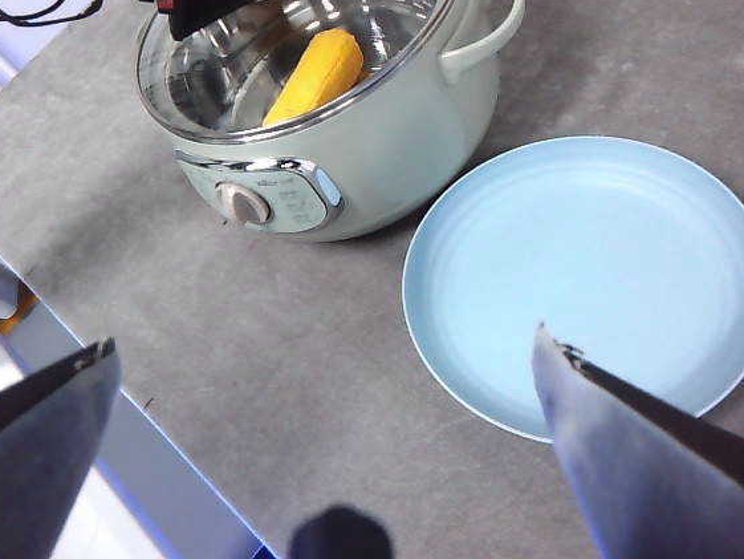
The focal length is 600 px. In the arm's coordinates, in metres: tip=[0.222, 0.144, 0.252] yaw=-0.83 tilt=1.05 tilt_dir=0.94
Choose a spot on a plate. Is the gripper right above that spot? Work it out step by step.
Plate: pixel (605, 239)
Spot straight below the gripper: (475, 549)
Error right in the picture ≈ 0.103 m
Error up in the picture ≈ 0.163 m
Picture right, in the arm's axes = (cos(yaw), sin(yaw)) = (cos(-0.83), sin(-0.83)) = (0.675, -0.738)
Picture up, in the arm's axes = (-sin(yaw), cos(yaw)) = (0.738, 0.675)
Move = error right × picture right + error up × picture up = 0.103 × (0.675, -0.738) + 0.163 × (0.738, 0.675) = (0.190, 0.034) m
Goal = tip + move = (0.222, 0.144) + (0.190, 0.034) = (0.412, 0.178) m
Distance to move = √(0.190² + 0.034²) = 0.193 m
Lined up (within 0.02 m)? 0.193 ≥ 0.02, so no
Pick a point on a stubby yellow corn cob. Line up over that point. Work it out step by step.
Stubby yellow corn cob: pixel (328, 68)
Spot straight below the gripper: (475, 549)
Error right in the picture ≈ -0.053 m
Error up in the picture ≈ 0.299 m
Picture right, in the arm's axes = (cos(yaw), sin(yaw)) = (cos(-0.83), sin(-0.83)) = (0.675, -0.738)
Picture up, in the arm's axes = (-sin(yaw), cos(yaw)) = (0.738, 0.675)
Move = error right × picture right + error up × picture up = -0.053 × (0.675, -0.738) + 0.299 × (0.738, 0.675) = (0.185, 0.241) m
Goal = tip + move = (0.222, 0.144) + (0.185, 0.241) = (0.407, 0.385) m
Distance to move = √(0.185² + 0.241²) = 0.304 m
Already lined up (within 0.02 m)? 0.304 ≥ 0.02, so no
